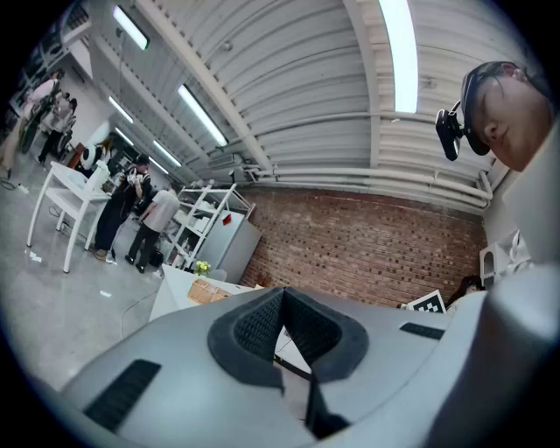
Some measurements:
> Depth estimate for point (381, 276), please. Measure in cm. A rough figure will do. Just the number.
129
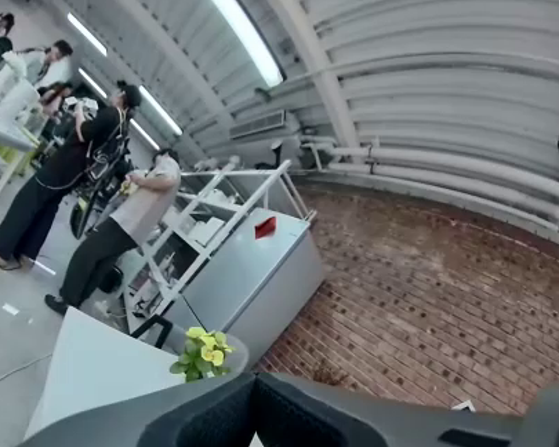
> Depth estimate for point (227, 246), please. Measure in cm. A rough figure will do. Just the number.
143
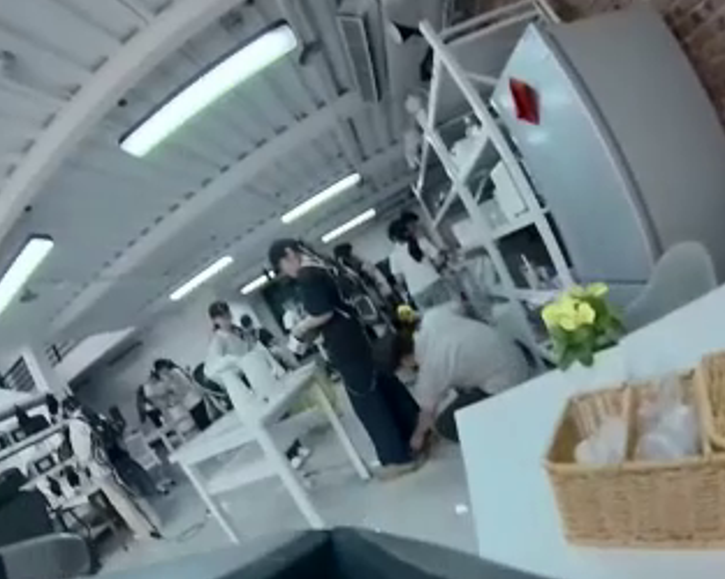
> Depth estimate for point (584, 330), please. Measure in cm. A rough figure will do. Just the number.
44
